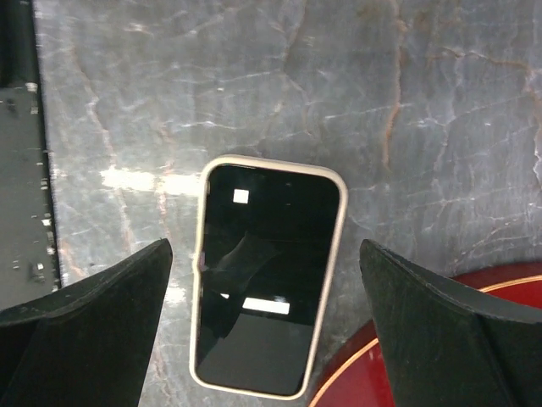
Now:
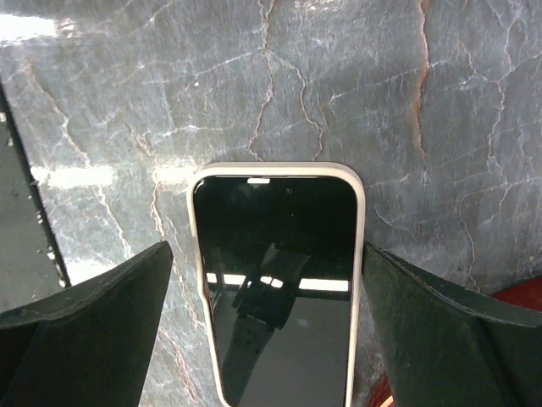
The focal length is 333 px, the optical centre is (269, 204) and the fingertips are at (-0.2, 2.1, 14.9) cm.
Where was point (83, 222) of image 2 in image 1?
[88, 193]
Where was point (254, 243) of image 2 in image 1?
[251, 228]
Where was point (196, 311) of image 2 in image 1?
[180, 286]
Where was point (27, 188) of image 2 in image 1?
[38, 155]
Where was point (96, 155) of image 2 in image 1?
[116, 134]
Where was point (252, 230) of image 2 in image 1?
[252, 215]
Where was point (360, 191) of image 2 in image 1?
[343, 191]
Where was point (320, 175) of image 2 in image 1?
[314, 174]
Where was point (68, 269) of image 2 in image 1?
[60, 237]
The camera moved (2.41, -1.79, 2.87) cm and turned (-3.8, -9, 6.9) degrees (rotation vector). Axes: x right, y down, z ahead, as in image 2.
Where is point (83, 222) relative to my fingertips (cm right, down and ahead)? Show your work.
Same point in image 1: (88, 193)
Lens distortion: small
With the camera's turn undone = (88, 193) rotated by (3.8, 9, -6.9) degrees = (149, 190)
Disparity in x = 149 - 83 = 66 px
Pixels from centre = 149 - 269 = -120 px
Depth = (focal length * move right - pixels from centre * move ahead) / disparity = (333 * 2.41 - (-120) * 2.87) / 66 = (802.53 - (-344.4)) / 66 = 1146.93 / 66 = 17.4 cm
Right of the camera = (x - centre x) * depth / focal length = (83 - 269) * 17.4 / 333 = -9.7 cm
Down from the camera = (y - centre y) * depth / focal length = (222 - 204) * 17.4 / 333 = 0.9 cm
From the fingertips = (right, down, depth) - fingertips = (-9.7, 0.9, 17.4) - (-0.2, 2.1, 14.9) = (-9.5, -1.2, 2.5) cm
Between the fingers? no
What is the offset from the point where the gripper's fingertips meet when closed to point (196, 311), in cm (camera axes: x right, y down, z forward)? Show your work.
Same point in image 1: (180, 286)
Lens distortion: small
With the camera's turn undone = (180, 286) rotated by (3.8, 9, -6.9) degrees = (244, 268)
Disparity in x = 244 - 196 = 48 px
Pixels from centre = 244 - 269 = -25 px
Depth = (focal length * move right - pixels from centre * move ahead) / disparity = (333 * 2.41 - (-25) * 2.87) / 48 = (802.53 - (-71.75)) / 48 = 874.28 / 48 = 18.2 cm
Right of the camera = (x - centre x) * depth / focal length = (196 - 269) * 18.2 / 333 = -4.0 cm
Down from the camera = (y - centre y) * depth / focal length = (311 - 204) * 18.2 / 333 = 5.8 cm
From the fingertips = (right, down, depth) - fingertips = (-4.0, 5.8, 18.2) - (-0.2, 2.1, 14.9) = (-3.8, 3.7, 3.3) cm
Between the fingers? no
